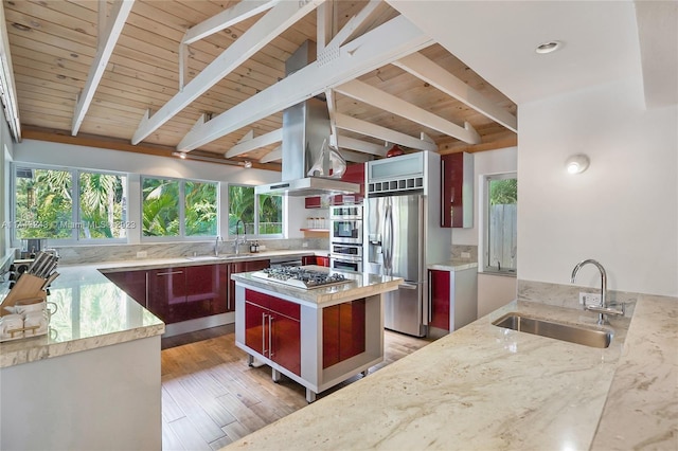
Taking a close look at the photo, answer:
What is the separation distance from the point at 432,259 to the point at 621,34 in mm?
2966

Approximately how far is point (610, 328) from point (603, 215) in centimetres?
67

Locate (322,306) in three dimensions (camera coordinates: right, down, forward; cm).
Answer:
(-12, 59, 237)

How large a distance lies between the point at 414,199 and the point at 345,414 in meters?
3.25

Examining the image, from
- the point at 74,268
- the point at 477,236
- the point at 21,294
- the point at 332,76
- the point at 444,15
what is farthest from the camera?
the point at 477,236

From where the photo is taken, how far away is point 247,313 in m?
3.14

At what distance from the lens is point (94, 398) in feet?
4.60

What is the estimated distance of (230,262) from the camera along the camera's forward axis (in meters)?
4.32

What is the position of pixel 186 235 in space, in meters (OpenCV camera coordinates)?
(-2.22, 0.15, 4.74)

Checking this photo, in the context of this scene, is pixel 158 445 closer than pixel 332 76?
Yes

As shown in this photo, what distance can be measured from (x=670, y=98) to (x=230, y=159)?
4878mm

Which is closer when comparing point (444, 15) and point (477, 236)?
point (444, 15)

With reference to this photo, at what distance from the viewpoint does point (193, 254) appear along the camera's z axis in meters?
4.61

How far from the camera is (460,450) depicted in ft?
2.47

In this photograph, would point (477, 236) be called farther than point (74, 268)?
Yes

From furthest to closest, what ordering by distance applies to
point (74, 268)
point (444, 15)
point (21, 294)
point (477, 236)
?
1. point (477, 236)
2. point (74, 268)
3. point (21, 294)
4. point (444, 15)

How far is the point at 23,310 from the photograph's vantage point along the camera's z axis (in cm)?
140

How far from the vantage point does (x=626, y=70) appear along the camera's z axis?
1682mm

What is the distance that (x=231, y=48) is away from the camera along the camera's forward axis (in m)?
2.28

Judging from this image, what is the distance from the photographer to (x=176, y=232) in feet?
15.2

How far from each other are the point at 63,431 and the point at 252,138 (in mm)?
3870

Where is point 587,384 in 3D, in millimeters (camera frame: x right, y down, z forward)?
(825, 529, 1075)

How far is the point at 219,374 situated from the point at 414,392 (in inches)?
98.5
